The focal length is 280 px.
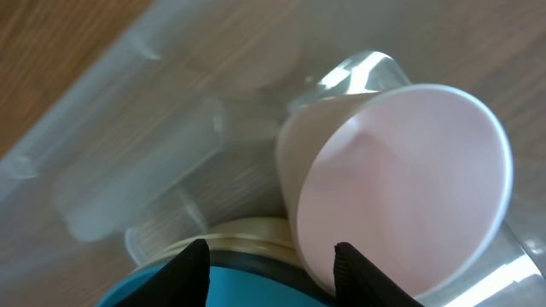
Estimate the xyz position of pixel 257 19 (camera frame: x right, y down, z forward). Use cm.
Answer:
(-1.2, -9.3, 18.9)

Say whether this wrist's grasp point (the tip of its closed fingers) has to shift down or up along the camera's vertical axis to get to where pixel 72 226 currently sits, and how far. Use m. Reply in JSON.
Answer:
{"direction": "down", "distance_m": 0.032}

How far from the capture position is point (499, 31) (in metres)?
0.16

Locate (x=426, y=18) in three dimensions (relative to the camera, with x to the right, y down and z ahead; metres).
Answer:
(0.091, -0.082, 0.165)

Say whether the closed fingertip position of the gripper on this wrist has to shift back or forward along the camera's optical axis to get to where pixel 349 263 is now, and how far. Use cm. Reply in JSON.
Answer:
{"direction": "back", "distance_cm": 1.7}

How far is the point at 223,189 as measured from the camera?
210 millimetres

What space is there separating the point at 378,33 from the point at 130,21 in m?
0.18

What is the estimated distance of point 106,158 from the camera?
0.23 metres

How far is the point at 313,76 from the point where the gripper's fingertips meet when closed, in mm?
127

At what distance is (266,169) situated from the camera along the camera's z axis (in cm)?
20.0

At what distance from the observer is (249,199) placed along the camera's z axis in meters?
0.21

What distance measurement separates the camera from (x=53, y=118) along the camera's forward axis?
0.24m

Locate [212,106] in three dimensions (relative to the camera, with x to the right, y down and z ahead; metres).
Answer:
(-0.046, -0.036, 0.204)

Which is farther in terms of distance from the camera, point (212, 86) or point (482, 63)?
point (212, 86)

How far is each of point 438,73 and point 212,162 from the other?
162 mm

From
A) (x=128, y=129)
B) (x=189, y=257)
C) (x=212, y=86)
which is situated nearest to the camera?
(x=189, y=257)

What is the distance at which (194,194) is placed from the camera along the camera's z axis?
217mm

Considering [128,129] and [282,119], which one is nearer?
[282,119]

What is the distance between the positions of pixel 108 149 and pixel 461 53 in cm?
26.5

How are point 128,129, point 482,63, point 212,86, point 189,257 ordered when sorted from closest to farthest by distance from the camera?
point 189,257 → point 482,63 → point 212,86 → point 128,129

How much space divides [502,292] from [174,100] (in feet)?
0.85

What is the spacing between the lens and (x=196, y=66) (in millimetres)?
203

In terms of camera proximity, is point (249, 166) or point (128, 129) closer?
point (249, 166)

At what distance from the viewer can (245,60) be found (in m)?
0.19

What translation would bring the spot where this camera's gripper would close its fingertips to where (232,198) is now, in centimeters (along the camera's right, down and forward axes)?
(-3.1, -0.1, 11.4)

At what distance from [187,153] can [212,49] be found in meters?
0.08

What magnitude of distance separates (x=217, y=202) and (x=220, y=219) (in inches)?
0.54
